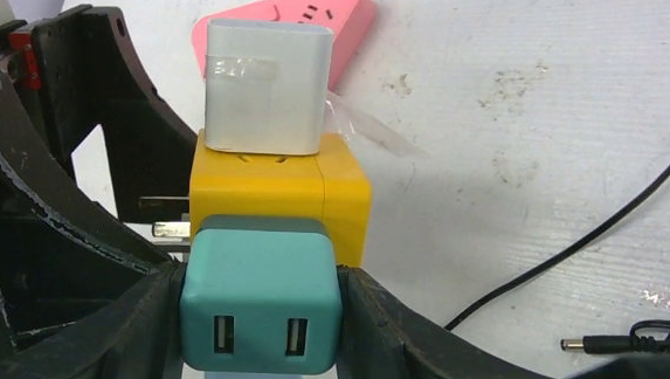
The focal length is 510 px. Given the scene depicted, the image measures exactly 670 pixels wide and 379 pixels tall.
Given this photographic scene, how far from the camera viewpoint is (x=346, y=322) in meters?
0.122

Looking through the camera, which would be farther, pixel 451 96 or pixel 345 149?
pixel 451 96

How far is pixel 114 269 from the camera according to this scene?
14.6 centimetres

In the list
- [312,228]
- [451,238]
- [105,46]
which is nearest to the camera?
[312,228]

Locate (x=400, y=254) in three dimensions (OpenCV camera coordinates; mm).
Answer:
(37, 38, 302)

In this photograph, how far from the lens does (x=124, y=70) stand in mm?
209

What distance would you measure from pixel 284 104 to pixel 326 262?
61 mm

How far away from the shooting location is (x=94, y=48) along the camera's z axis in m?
0.206

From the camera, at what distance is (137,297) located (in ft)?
0.348

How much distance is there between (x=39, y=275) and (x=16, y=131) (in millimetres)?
47

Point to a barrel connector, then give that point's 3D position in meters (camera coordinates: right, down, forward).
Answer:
[585, 345], at (0.110, 0.070, 0.236)

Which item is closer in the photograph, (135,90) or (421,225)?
(135,90)

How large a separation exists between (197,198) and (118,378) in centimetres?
8.6

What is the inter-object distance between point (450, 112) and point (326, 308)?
0.215 meters

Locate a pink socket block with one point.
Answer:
(292,14)

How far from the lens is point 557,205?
26.7 centimetres

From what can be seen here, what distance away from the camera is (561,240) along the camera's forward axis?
0.261 m

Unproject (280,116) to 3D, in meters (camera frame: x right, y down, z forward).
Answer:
(-0.019, -0.025, 0.172)

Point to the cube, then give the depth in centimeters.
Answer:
(281, 185), 15.9 centimeters

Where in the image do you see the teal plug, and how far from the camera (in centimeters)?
(260, 298), 11.8 centimeters

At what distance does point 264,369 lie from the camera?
0.403 feet
